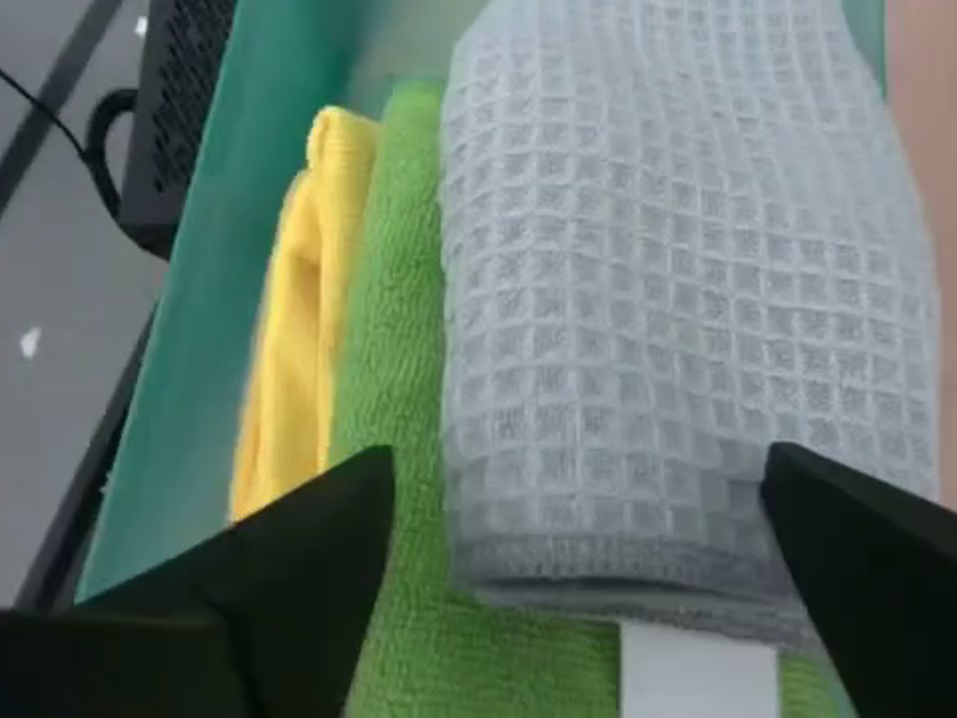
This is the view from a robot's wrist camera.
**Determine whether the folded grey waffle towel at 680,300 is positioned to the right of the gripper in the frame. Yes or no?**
Yes.

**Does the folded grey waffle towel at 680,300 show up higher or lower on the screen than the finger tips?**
Higher.

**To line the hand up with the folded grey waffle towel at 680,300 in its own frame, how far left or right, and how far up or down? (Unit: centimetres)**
right: 2.0 / up: 2.4

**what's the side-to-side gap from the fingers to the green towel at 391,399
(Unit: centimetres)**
left: 3.5

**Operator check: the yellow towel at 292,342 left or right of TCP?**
left

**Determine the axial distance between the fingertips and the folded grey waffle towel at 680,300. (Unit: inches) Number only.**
1.1

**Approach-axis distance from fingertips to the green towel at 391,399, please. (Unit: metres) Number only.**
0.015

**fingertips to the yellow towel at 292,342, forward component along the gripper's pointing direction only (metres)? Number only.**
0.059

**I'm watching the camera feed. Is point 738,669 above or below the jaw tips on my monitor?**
Below.

